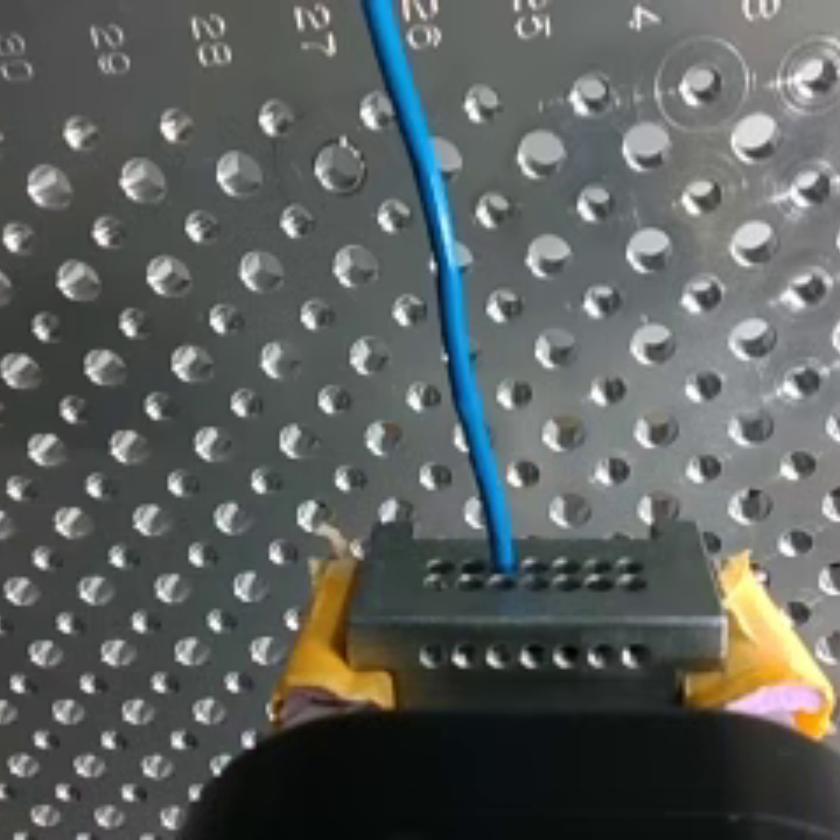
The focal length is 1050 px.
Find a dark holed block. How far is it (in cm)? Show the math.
Location: (575, 635)
Endpoints: (351, 619), (722, 614)
Size in the image = √((722 - 351)² + (619 - 614)²) = 371 px
Physical size ≈ 4.0 cm
Distance from the camera = focal length · physical size / size in the image = 1050 · 4.0 / 371 = 11.3 cm
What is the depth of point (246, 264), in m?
0.218
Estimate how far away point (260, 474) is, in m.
0.245
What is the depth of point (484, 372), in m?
0.225
